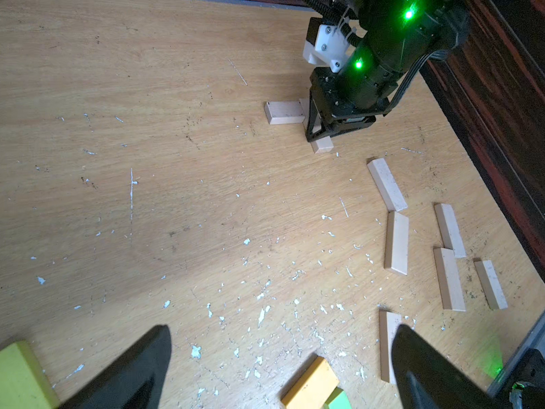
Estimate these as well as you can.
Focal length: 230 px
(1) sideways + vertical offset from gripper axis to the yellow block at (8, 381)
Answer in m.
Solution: left 0.20 m, down 0.10 m
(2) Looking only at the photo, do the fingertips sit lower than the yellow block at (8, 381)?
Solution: no
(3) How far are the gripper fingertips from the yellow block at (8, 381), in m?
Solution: roughly 0.23 m
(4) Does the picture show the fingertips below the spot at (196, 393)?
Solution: no
